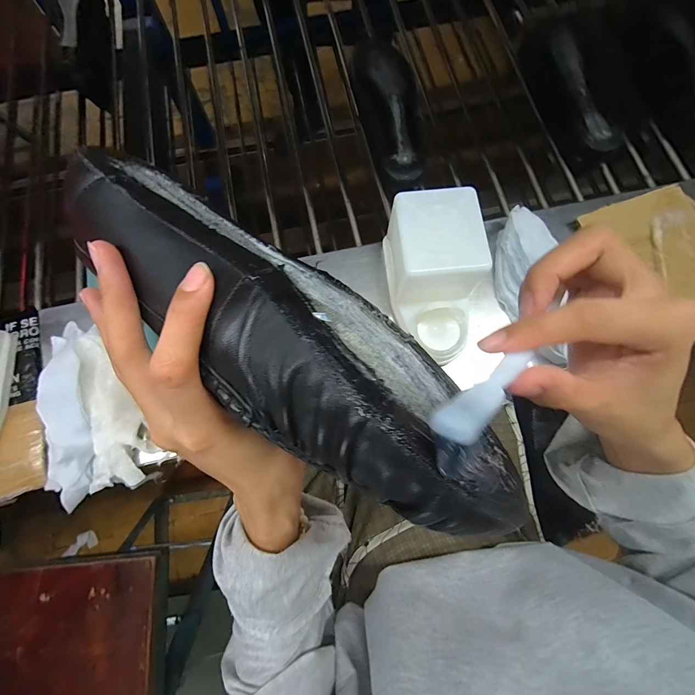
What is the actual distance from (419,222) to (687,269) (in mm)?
411

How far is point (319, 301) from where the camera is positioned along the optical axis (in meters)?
0.145

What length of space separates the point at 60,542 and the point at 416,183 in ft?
5.266

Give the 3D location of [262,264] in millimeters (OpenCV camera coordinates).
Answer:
(-41, -40, 151)

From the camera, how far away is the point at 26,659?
52.4 centimetres

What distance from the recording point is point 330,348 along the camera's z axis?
0.386 ft

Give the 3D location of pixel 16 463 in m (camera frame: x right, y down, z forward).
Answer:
(-0.421, 0.148, 0.400)

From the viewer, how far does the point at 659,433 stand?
171 mm

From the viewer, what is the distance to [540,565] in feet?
0.864

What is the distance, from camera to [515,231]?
0.422 m

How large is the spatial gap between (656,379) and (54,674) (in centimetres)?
90.2

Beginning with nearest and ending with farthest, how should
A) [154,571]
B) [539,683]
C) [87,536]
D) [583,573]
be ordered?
[539,683], [583,573], [154,571], [87,536]

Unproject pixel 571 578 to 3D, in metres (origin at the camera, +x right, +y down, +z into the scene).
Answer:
(0.174, 0.179, 0.244)

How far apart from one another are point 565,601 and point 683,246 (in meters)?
0.516

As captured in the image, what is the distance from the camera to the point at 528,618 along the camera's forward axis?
23.4 cm

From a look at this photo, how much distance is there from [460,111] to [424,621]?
1.074 metres

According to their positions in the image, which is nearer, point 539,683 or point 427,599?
point 539,683

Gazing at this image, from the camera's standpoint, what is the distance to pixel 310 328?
0.122 meters

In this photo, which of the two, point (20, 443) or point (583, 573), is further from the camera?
point (20, 443)

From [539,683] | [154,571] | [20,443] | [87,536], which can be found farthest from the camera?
[87,536]

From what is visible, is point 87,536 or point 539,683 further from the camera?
point 87,536

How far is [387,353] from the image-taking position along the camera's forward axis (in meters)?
0.143

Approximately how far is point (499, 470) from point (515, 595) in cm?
21.1
